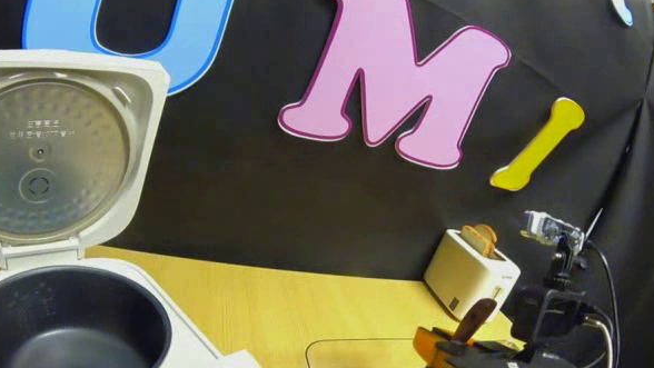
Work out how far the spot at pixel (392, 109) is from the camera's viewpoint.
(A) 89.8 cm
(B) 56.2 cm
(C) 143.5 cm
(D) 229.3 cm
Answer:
B
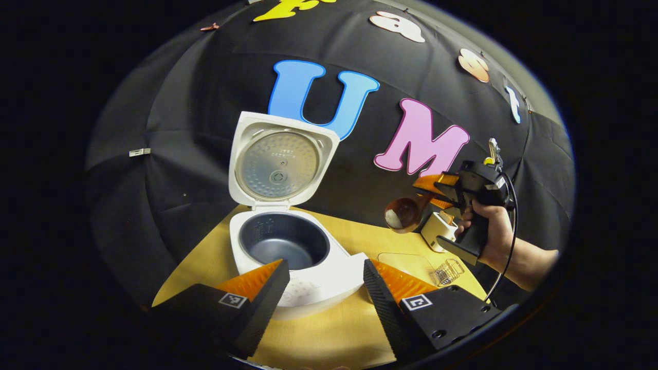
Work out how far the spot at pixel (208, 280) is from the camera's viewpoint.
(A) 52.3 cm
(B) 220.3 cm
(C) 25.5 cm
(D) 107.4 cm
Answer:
C
